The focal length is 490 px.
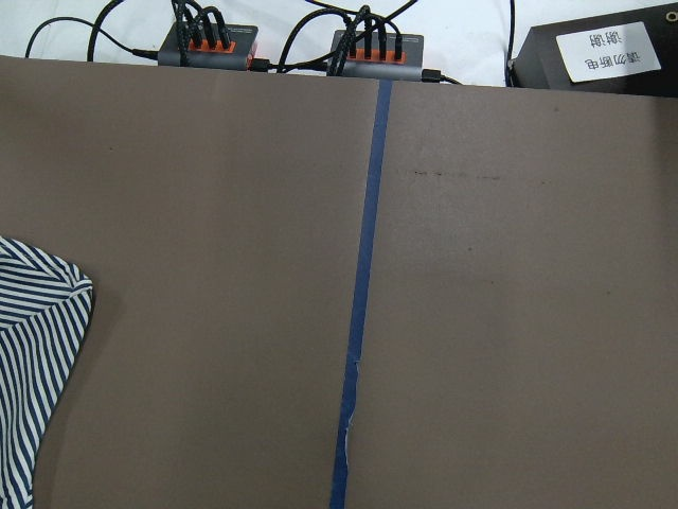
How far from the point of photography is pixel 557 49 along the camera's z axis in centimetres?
43.6

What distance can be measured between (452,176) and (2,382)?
36.8cm

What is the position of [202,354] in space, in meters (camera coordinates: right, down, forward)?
(-0.099, 0.073, 0.353)

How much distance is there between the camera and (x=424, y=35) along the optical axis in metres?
0.525

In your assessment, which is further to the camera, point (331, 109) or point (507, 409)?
point (331, 109)

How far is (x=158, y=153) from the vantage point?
0.395 meters

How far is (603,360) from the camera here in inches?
13.25

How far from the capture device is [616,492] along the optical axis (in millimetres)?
316

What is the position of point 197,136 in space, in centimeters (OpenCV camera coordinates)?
(-11.5, -9.4, 39.6)

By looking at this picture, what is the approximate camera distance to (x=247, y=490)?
0.329 m

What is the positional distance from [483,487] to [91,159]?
38.2 centimetres

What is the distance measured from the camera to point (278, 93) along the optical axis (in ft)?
1.316

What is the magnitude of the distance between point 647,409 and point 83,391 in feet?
1.288

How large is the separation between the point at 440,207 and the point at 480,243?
4.0 cm

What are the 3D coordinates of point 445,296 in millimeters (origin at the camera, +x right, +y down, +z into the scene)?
(76, 31, 353)

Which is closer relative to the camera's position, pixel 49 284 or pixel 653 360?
pixel 653 360

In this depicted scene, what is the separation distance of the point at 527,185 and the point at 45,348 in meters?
0.377

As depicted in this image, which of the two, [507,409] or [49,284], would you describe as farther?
[49,284]

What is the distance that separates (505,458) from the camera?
325 millimetres

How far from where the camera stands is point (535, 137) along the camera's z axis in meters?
0.379

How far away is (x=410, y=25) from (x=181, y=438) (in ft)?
1.505
